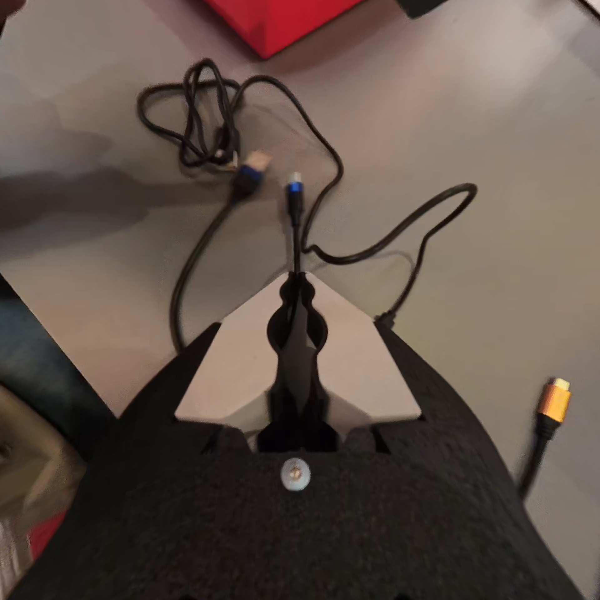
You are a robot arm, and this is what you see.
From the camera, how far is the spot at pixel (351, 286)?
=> It's about 16.0 cm away.
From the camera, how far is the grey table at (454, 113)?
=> It's about 20.0 cm away.
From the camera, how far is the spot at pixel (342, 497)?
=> It's about 4.6 cm away.
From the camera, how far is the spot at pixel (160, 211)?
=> It's about 15.3 cm away.
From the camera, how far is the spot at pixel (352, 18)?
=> It's about 20.6 cm away.
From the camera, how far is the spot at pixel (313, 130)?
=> It's about 17.6 cm away.
